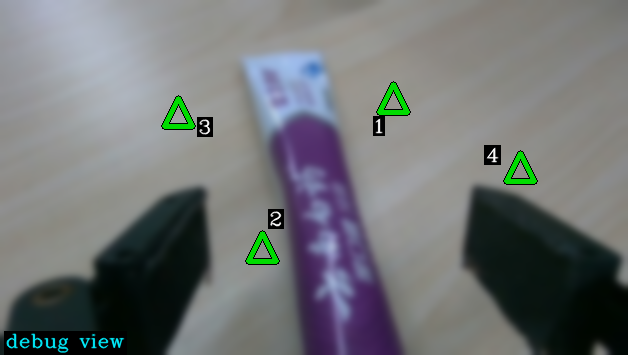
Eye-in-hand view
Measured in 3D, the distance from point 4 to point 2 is 12.2 cm.
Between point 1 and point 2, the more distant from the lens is point 1.
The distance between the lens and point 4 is 16.0 cm.
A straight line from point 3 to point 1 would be 11.2 cm long.
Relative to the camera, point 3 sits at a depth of 17.6 cm.
